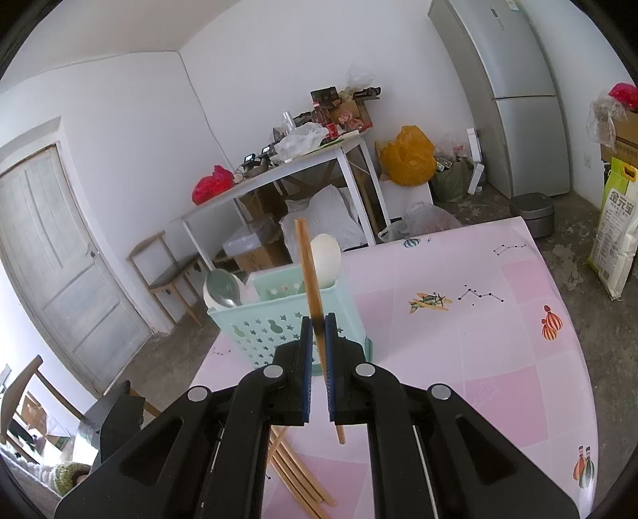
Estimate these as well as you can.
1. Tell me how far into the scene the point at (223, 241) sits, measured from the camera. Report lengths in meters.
About 2.27 meters
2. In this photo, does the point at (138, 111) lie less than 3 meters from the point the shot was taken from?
Yes
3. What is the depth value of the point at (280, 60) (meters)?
About 1.67 meters
